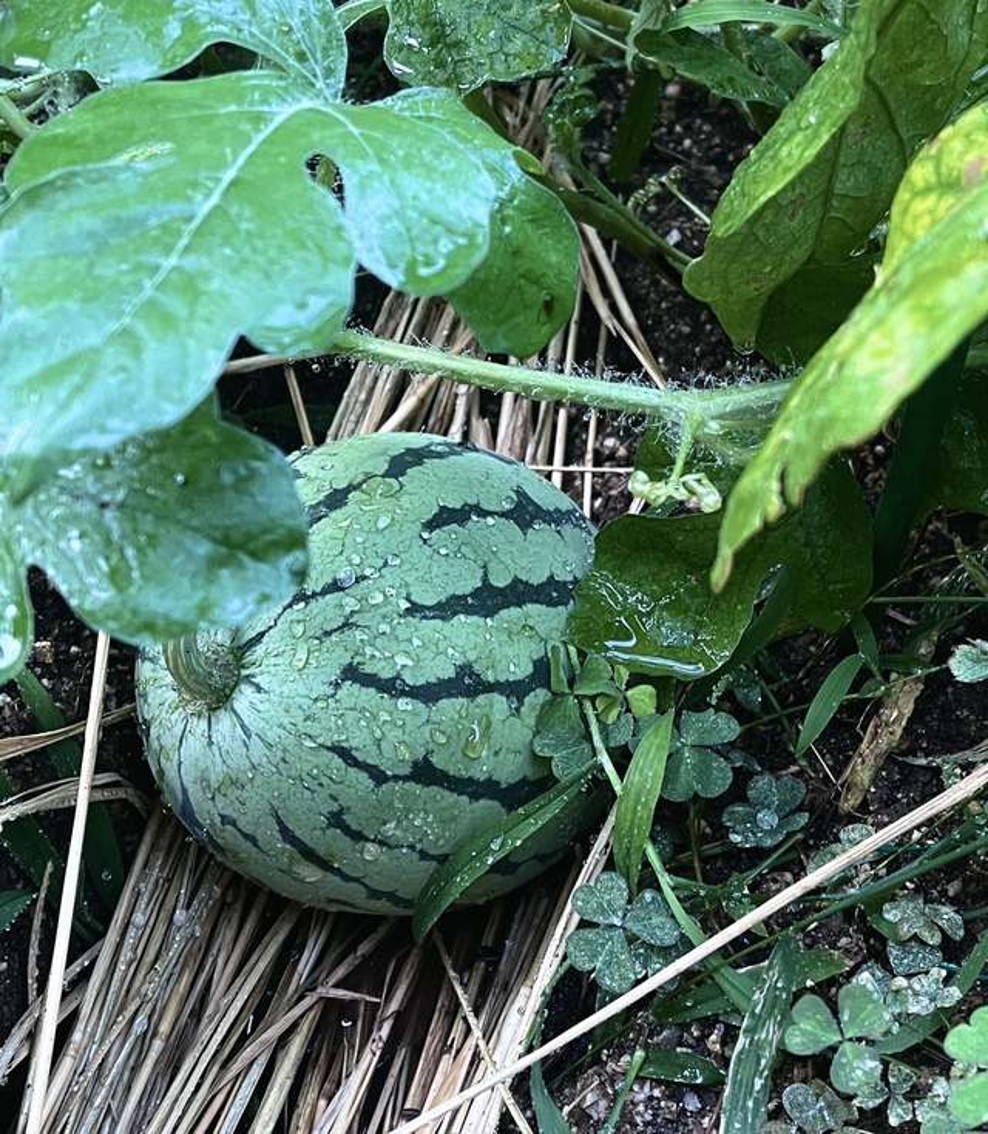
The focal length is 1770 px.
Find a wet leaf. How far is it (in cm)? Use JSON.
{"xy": [678, 594], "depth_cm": 45.5}
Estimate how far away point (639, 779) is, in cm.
45.0
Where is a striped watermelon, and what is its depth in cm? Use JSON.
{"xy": [378, 679], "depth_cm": 45.8}
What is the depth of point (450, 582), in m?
0.468
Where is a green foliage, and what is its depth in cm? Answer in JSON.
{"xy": [621, 934], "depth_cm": 44.4}
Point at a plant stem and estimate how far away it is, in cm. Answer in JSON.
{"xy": [567, 386], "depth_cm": 41.6}
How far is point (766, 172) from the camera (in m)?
0.394
